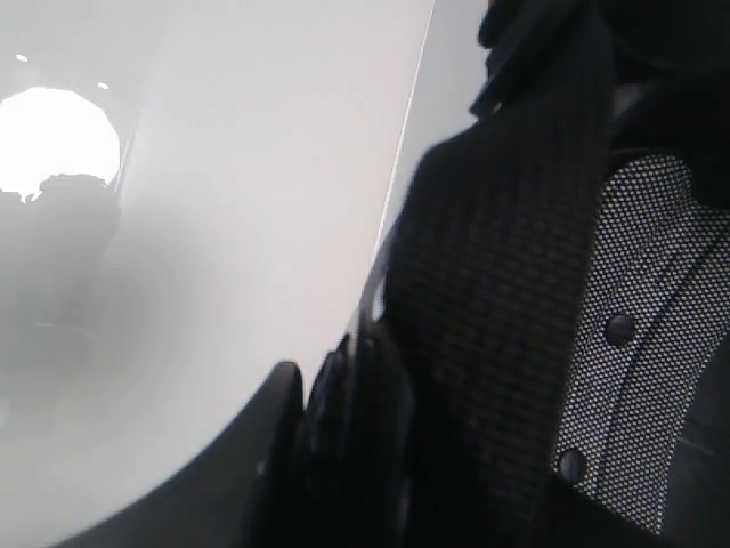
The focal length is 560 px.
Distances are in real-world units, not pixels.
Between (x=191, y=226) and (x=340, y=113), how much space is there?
0.24 meters

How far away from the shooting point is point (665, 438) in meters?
0.18

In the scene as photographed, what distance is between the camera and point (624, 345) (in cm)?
18.2

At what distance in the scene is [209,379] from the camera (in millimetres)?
685

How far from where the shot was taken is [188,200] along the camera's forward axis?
0.67 m

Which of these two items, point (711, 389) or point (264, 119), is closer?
point (711, 389)

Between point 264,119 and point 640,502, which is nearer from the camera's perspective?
point 640,502

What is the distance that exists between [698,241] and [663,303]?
0.02m

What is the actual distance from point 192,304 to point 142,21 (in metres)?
0.33

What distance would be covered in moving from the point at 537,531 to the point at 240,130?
0.68 metres

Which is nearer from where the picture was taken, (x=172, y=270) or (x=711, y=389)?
(x=711, y=389)

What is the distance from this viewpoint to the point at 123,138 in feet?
2.14

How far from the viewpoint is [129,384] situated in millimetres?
660

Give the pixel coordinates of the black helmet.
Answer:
(502, 263)

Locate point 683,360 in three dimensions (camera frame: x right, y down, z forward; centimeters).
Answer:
(10.2, 3.5, 18.0)

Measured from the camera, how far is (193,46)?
0.67 meters

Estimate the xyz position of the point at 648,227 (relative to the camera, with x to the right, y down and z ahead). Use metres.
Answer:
(0.090, -0.007, 0.178)

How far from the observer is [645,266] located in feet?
0.59
